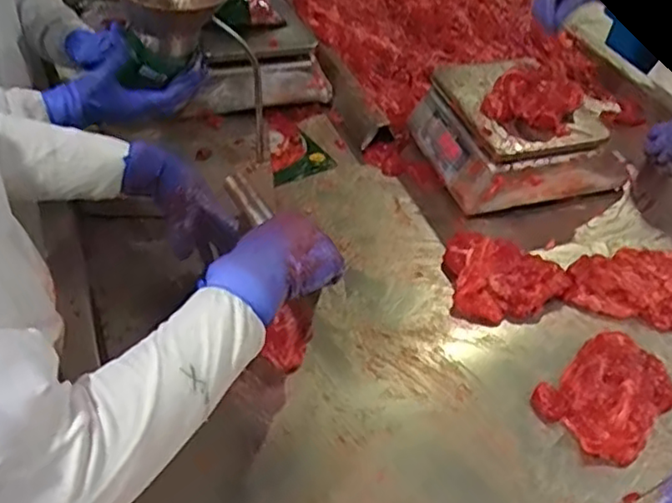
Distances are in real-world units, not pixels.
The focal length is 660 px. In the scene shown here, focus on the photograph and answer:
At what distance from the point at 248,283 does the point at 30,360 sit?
0.575ft

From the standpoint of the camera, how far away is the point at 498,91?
0.939 meters

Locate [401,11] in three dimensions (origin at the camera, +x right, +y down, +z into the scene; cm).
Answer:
(12.6, -46.0, 126.6)

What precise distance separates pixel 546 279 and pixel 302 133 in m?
0.440

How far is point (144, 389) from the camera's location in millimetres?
407

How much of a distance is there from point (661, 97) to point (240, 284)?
94.4 centimetres

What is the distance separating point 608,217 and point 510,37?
0.462 meters

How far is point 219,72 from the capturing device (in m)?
0.983

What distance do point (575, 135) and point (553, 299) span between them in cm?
24.7

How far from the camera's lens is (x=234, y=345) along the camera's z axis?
1.538 feet

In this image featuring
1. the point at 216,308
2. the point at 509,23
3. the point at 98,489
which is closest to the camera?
the point at 98,489

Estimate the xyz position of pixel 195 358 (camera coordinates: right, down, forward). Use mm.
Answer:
(-93, 71, 440)

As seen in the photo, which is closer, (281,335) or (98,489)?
(98,489)

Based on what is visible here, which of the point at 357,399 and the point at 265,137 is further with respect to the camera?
the point at 265,137

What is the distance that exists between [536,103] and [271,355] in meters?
0.508

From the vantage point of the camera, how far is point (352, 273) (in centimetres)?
83.2

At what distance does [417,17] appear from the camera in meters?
1.264

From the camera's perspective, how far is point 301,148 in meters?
1.013

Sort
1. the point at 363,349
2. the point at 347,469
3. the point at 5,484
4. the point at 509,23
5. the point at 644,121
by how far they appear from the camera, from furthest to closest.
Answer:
the point at 509,23 > the point at 644,121 > the point at 363,349 > the point at 347,469 > the point at 5,484

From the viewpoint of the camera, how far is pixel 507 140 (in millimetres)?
888

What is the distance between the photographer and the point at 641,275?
837 millimetres

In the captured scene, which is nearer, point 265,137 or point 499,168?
point 499,168

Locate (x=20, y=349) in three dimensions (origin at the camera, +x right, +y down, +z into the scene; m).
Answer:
(-0.181, 0.057, 0.381)
